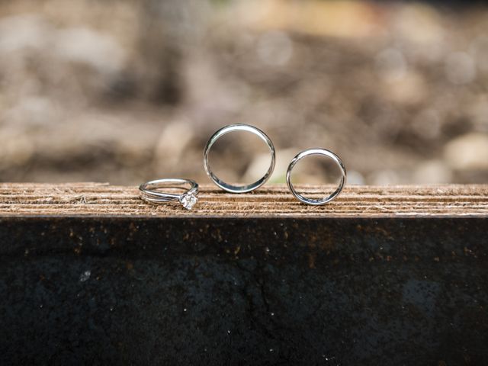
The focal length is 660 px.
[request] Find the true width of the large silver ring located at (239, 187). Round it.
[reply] Around 1 inch.
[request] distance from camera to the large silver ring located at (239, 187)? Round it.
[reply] Around 8 inches.
